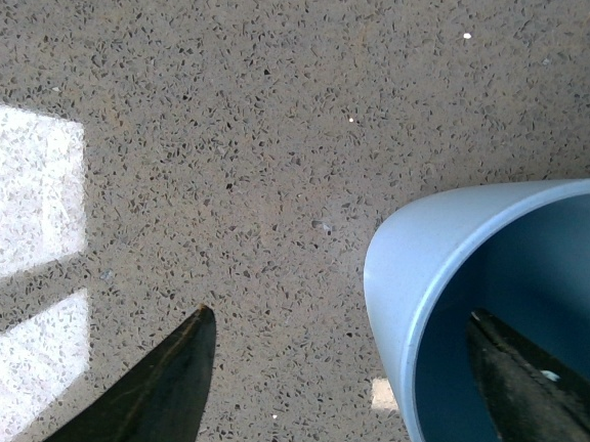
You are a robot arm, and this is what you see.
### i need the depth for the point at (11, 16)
Around 16.9 cm.

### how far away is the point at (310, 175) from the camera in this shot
Close to 17.7 cm.

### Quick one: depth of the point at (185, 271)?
Looks like 18.0 cm.

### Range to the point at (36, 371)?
It's roughly 18.4 cm from the lens.

